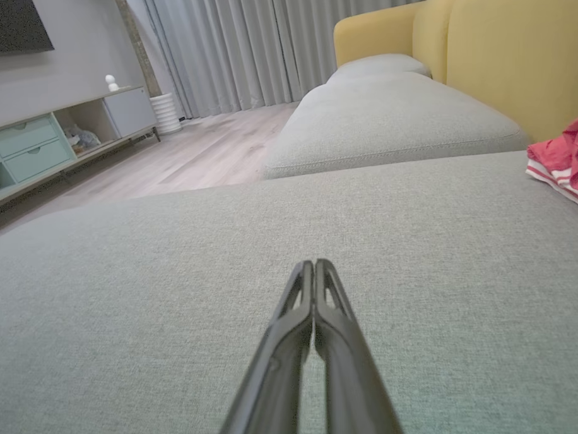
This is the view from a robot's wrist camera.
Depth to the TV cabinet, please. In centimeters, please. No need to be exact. 187
